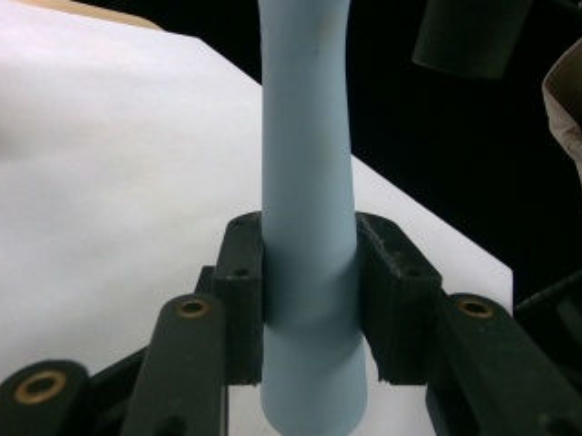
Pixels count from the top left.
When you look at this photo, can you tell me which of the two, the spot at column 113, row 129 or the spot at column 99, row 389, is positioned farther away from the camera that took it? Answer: The spot at column 113, row 129.
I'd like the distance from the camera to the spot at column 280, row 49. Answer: 8.5 cm.
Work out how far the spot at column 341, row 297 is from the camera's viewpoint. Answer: 9.0 cm.
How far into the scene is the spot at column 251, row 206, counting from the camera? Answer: 28.6 cm.
